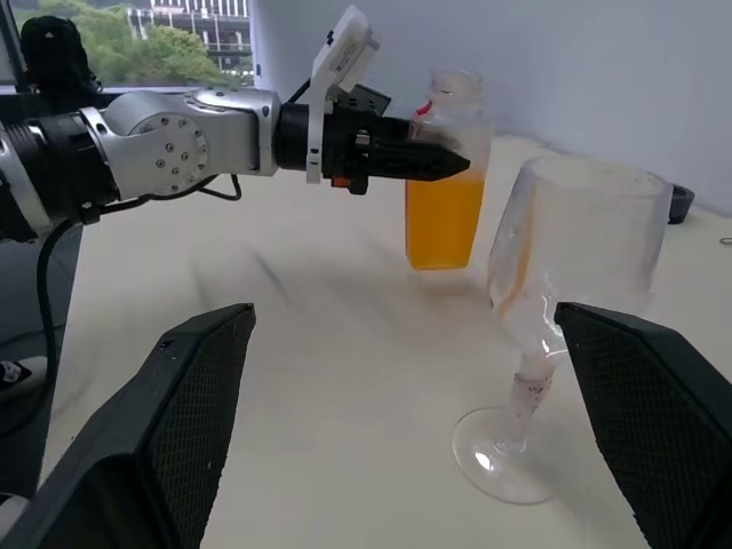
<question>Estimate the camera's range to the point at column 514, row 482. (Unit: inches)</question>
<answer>10.3 in or so.</answer>
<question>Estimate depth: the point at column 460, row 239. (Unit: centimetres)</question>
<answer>40.9 cm, roughly.</answer>
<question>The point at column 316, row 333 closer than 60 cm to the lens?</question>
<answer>Yes</answer>
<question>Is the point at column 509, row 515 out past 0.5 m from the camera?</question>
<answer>No</answer>
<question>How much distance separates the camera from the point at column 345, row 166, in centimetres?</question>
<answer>Maybe 34.7 cm.</answer>
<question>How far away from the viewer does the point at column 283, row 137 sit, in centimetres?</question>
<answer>Roughly 34.3 cm.</answer>
